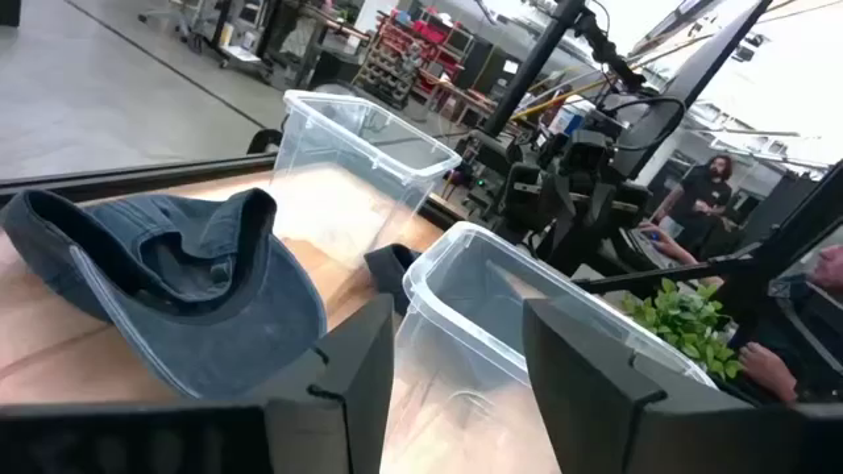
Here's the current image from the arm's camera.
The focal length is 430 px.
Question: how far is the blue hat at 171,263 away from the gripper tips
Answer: The blue hat at 171,263 is 36.0 cm away.

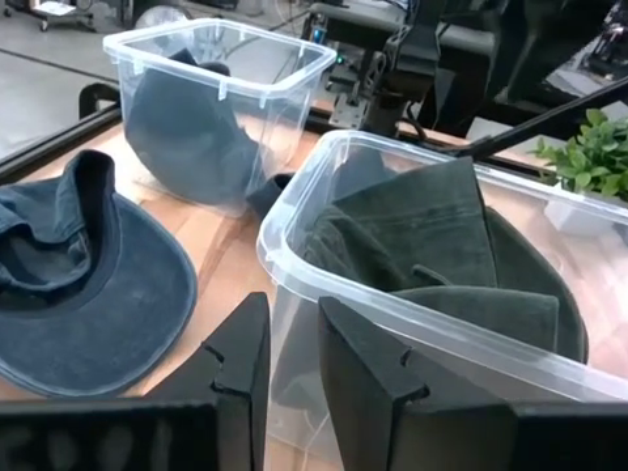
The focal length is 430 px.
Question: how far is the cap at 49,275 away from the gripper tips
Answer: The cap at 49,275 is 29.7 cm away.

